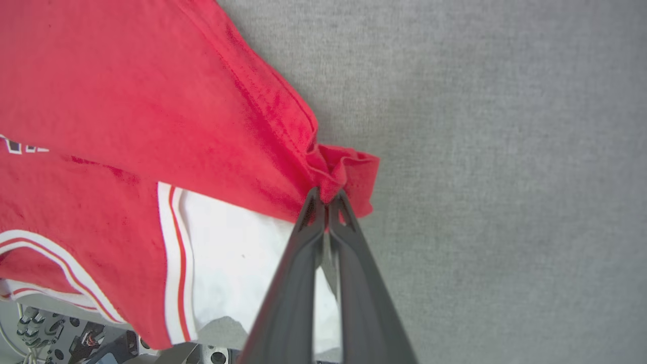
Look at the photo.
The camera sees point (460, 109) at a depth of 13 centimeters.
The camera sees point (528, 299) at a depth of 15 centimeters.
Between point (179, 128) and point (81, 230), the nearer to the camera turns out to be point (179, 128).
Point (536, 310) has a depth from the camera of 15 centimeters.
